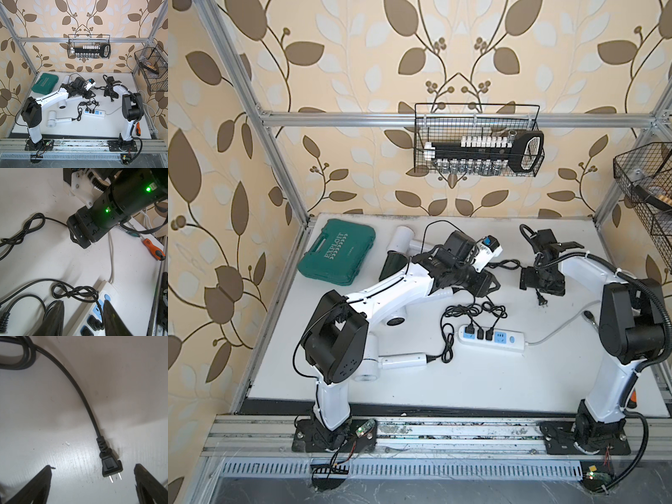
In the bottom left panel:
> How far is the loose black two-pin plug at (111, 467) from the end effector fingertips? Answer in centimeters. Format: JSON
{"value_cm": 4.6}
